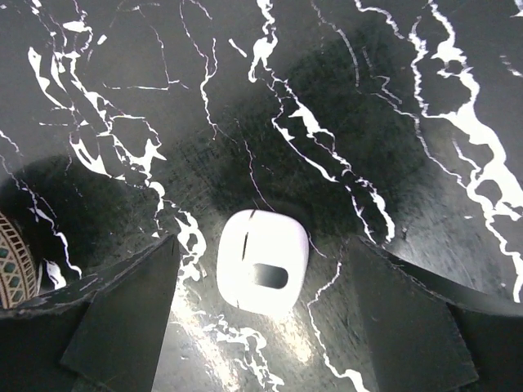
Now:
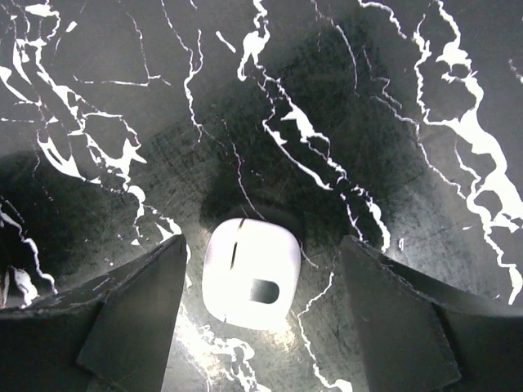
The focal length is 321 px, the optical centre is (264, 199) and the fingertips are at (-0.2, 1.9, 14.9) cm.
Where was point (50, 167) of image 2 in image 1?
[80, 166]
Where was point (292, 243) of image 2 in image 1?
[300, 233]
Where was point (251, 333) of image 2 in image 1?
[263, 322]
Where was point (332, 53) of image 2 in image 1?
[334, 55]
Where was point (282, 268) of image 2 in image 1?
[291, 256]
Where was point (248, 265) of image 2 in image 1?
[259, 254]
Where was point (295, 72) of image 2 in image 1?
[300, 73]
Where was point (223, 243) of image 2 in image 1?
[235, 234]
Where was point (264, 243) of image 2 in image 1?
[273, 232]
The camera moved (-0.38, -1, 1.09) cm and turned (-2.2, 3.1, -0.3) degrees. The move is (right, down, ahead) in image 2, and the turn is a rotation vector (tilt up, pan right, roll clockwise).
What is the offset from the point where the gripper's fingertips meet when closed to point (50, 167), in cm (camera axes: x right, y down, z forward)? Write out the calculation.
Match in image 1: (80, 166)
Lens distortion: small
With the camera's turn undone = (80, 166) rotated by (2.2, -3.1, 0.3) degrees = (55, 151)
Disparity in y = 151 − 167 = -16 px
Pixels from centre = 151 − 199 = -48 px
Depth = (focal length × move down − pixels from centre × move ahead) ÷ disparity = (321 × (-1) − (-48) × 1.09) ÷ (-16) = (-321 − (-52.32)) ÷ (-16) = -268.68 ÷ (-16) = 16.8 cm
Right of the camera ≈ -11.4 cm
Down from the camera ≈ -1.7 cm
Offset = (right, down, depth) − fingertips = (-11.4, -1.7, 16.8) − (-0.2, 1.9, 14.9) = (-11.2, -3.6, 1.9) cm
Between the fingers? no
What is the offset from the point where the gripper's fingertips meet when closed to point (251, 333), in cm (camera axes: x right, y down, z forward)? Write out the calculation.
Match in image 1: (263, 322)
Lens distortion: small
With the camera's turn undone = (263, 322) rotated by (2.2, -3.1, 0.3) degrees = (245, 308)
Disparity in y = 308 − 333 = -25 px
Pixels from centre = 308 − 199 = 109 px
Depth = (focal length × move down − pixels from centre × move ahead) ÷ disparity = (321 × (-1) − 109 × 1.09) ÷ (-25) = (-321 − 118.81) ÷ (-25) = -439.81 ÷ (-25) = 17.6 cm
Right of the camera = (x − centre x) × depth ÷ focal length = (251 − 264) × 17.6 ÷ 321 = -0.7 cm
Down from the camera = (y − centre y) × depth ÷ focal length = (333 − 199) × 17.6 ÷ 321 = 7.3 cm
Offset = (right, down, depth) − fingertips = (-0.7, 7.3, 17.6) − (-0.2, 1.9, 14.9) = (-0.5, 5.4, 2.7) cm
Between the fingers? no
